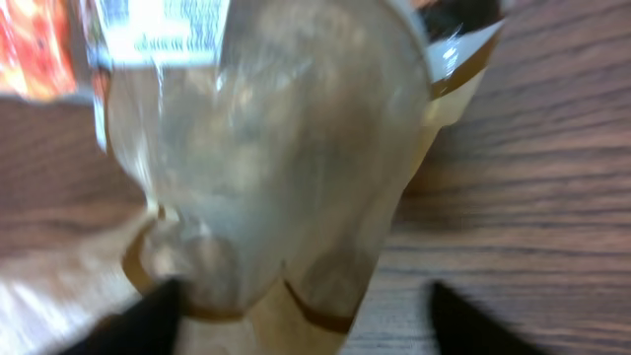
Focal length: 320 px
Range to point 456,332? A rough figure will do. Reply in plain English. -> The range from the camera to point 456,332 is 0.07 meters.
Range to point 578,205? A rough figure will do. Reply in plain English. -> The range from the camera to point 578,205 is 0.11 meters.
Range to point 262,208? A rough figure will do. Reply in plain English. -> The range from the camera to point 262,208 is 0.10 meters.
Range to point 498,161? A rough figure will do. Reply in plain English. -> The range from the camera to point 498,161 is 0.12 meters.
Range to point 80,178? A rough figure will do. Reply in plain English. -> The range from the camera to point 80,178 is 0.16 meters.
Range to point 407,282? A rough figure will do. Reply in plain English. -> The range from the camera to point 407,282 is 0.13 meters.
